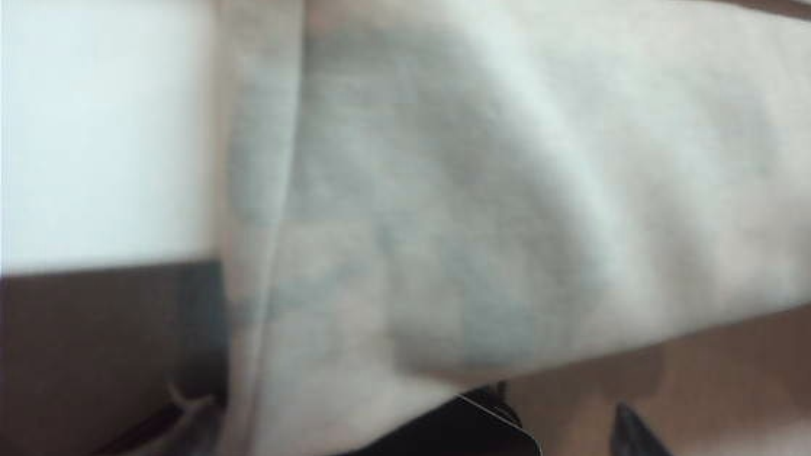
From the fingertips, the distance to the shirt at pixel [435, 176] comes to 3.6 cm.
